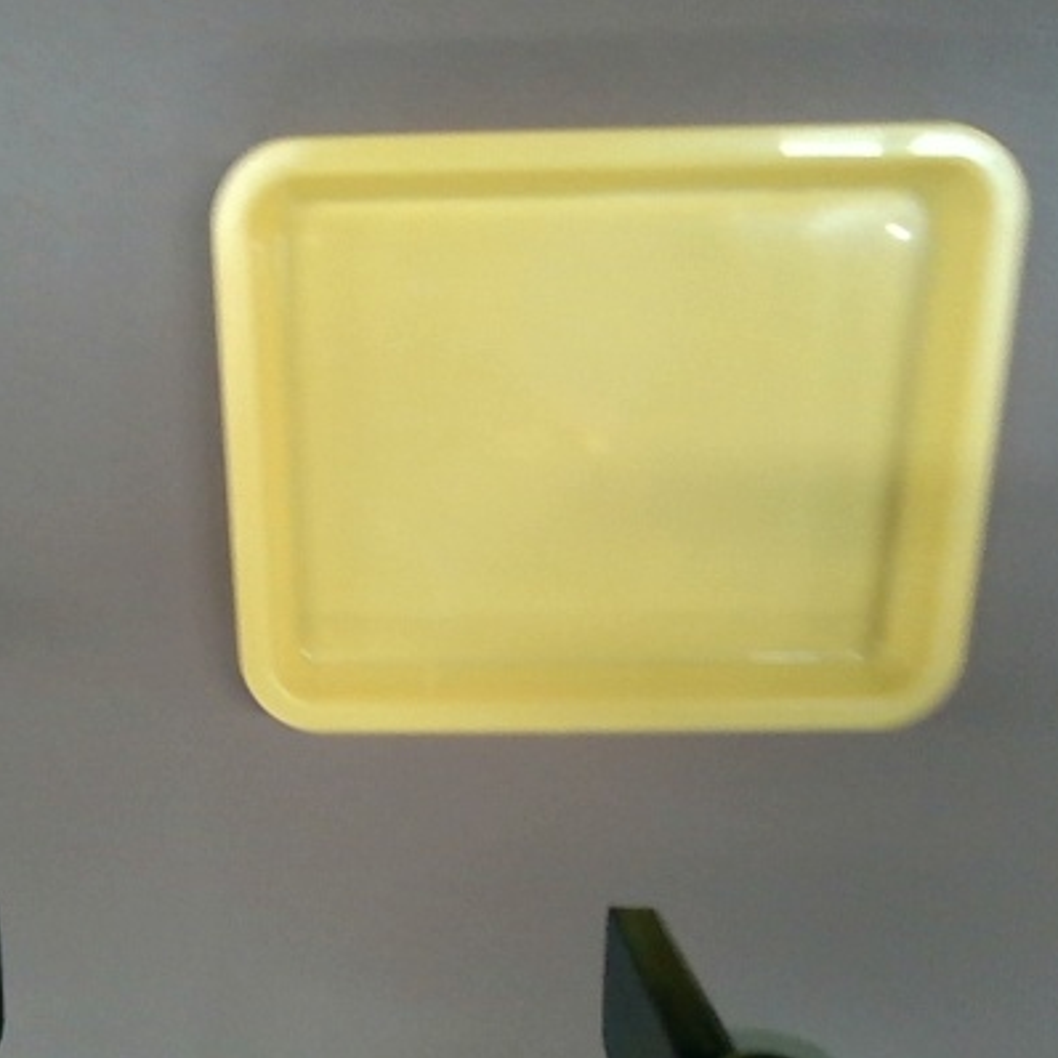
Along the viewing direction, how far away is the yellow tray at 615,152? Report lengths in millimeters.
419

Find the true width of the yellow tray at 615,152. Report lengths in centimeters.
33.6

